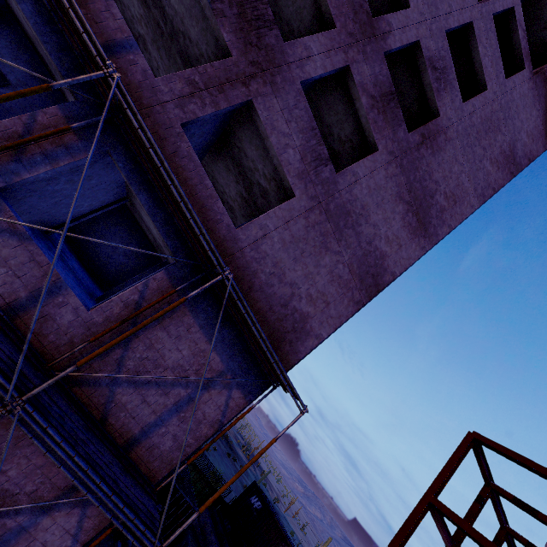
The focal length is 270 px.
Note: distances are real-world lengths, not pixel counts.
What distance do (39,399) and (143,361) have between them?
2067 mm

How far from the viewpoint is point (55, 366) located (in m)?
5.89

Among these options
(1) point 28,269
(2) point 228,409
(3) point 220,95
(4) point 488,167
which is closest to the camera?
(1) point 28,269

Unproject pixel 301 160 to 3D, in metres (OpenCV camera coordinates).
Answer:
(0.85, -3.47, 8.39)

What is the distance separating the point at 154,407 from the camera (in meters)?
6.83

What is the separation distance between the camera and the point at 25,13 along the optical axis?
17.7 feet

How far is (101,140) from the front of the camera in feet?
19.9

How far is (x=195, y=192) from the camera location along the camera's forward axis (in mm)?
7020

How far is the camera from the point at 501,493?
14656mm

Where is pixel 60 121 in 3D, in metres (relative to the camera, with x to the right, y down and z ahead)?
(-4.46, -3.17, 5.71)

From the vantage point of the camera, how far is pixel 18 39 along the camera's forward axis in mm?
11266

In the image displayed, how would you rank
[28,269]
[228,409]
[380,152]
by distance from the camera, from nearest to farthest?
[28,269] → [228,409] → [380,152]

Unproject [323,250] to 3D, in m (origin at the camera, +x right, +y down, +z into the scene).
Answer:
(1.63, -0.74, 8.94)

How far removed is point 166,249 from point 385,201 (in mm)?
9052

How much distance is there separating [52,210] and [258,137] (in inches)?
304

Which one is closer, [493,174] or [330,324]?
[330,324]

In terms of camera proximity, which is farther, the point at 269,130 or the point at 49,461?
the point at 269,130

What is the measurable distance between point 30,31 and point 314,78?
9969mm

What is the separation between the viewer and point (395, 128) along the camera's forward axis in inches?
400

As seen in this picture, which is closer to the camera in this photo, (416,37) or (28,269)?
(28,269)

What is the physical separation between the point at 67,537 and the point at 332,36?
596 inches

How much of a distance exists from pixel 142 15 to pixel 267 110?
8262 millimetres

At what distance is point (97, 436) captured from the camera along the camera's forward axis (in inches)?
231
